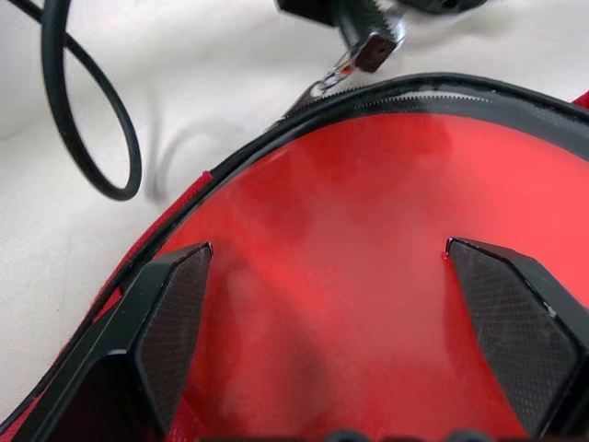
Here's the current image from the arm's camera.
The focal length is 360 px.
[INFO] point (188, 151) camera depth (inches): 6.6
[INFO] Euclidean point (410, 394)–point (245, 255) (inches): 2.3
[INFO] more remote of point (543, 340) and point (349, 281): point (349, 281)
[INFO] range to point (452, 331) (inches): 3.7
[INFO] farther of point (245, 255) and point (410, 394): point (245, 255)
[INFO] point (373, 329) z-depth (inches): 3.9
